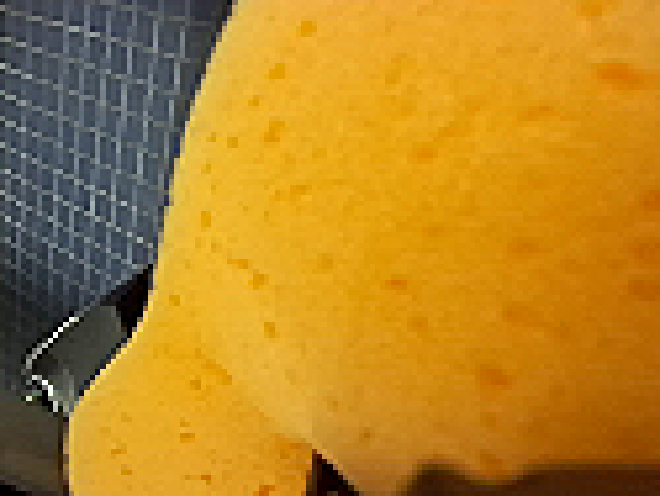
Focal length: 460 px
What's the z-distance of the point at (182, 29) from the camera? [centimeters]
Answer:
64 centimeters.
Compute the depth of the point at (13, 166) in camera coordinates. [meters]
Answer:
0.87 meters.
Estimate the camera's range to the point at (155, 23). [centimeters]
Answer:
66 centimeters.
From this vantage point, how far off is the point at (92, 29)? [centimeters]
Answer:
71 centimeters.
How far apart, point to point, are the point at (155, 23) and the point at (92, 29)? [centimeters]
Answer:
14 centimeters.
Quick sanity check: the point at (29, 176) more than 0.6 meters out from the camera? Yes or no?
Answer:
Yes.
